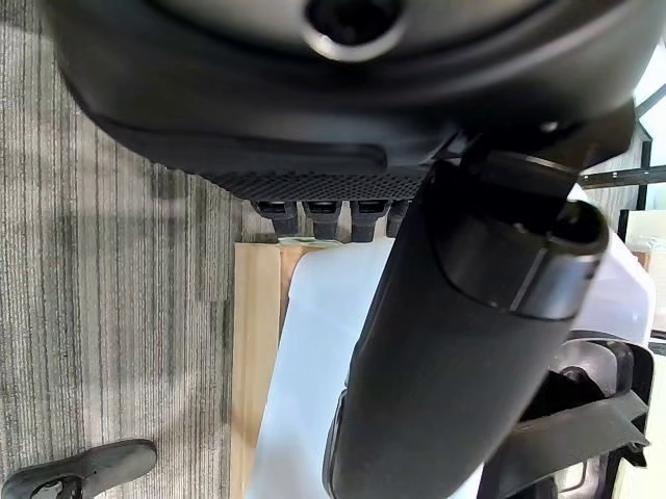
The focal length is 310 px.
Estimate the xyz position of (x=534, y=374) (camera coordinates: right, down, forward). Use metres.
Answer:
(0.035, 0.021, 0.060)

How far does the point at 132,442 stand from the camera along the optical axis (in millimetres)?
508

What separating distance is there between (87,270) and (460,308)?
57.4 cm

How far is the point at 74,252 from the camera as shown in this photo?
1.497 feet

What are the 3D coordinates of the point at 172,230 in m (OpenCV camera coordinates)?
(-0.287, -0.053, 0.517)

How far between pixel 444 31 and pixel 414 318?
46mm

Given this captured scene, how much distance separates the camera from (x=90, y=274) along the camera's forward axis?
46.7 cm

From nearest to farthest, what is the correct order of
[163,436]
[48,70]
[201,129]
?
[201,129], [48,70], [163,436]

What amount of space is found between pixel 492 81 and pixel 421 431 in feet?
0.21

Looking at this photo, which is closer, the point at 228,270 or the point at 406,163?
the point at 406,163

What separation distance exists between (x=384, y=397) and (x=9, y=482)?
2.135 feet

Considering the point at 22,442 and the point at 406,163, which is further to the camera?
the point at 22,442

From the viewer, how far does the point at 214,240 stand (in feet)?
1.81

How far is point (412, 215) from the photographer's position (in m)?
0.06

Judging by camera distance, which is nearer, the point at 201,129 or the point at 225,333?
the point at 201,129

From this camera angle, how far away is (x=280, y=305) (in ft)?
1.42

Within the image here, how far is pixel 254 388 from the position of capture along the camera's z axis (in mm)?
501

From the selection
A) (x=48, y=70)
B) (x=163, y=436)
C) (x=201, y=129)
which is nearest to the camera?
(x=201, y=129)

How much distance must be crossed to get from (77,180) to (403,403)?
57.3cm

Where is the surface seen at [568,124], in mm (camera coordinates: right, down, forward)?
(35, -22, 51)

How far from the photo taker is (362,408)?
2.78 inches

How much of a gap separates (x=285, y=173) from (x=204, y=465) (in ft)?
2.25

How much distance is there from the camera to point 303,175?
76mm
